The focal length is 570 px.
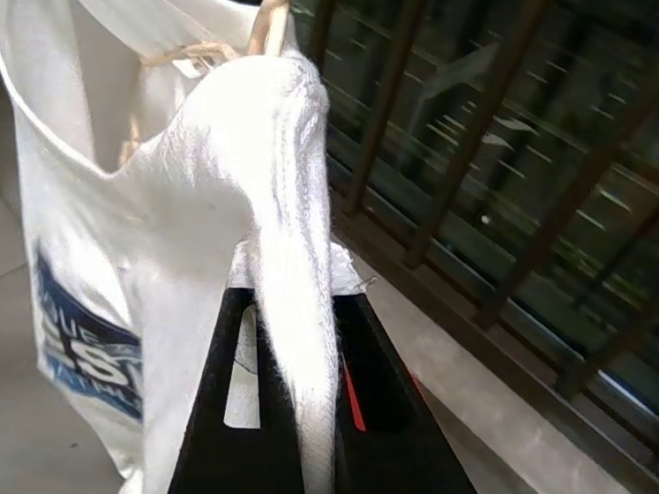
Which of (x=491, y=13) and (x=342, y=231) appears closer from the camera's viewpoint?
(x=491, y=13)

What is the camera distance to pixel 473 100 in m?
0.713

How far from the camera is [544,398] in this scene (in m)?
0.762

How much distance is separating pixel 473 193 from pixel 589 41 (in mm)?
221

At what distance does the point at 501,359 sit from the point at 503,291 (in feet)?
0.322

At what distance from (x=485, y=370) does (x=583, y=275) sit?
0.191 metres

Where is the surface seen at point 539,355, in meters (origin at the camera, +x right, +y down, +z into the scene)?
(0.266, 0.142, 0.779)

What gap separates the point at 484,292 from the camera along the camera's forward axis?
818mm

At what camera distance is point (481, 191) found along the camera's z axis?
0.756 meters

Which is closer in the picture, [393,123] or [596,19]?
[596,19]

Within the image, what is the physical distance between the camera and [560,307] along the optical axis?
743mm

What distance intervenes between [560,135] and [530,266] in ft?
0.530

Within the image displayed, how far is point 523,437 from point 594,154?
1.162ft

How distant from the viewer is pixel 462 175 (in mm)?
746

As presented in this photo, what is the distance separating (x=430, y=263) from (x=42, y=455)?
26.93 inches

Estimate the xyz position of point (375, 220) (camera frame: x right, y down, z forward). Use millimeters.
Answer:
(67, -41, 911)

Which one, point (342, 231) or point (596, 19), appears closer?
point (596, 19)

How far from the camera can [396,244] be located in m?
0.880

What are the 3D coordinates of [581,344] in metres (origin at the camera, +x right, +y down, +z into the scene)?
(0.302, 0.120, 0.744)

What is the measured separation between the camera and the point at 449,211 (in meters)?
0.799

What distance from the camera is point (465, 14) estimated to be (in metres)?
0.670
